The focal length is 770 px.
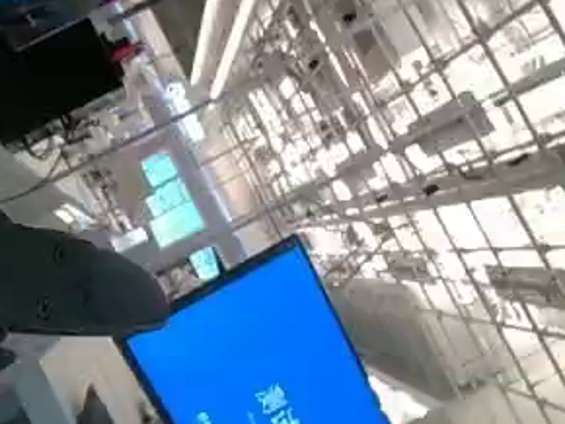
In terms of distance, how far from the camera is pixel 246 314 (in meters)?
1.265

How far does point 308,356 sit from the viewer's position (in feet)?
4.287

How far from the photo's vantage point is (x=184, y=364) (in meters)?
1.243

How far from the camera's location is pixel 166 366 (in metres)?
1.234

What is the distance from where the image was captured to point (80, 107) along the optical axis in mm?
1789

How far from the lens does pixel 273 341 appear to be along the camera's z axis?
50.60 inches

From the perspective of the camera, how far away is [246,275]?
1260mm

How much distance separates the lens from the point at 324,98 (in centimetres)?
579.1

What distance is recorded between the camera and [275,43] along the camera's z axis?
5.829m
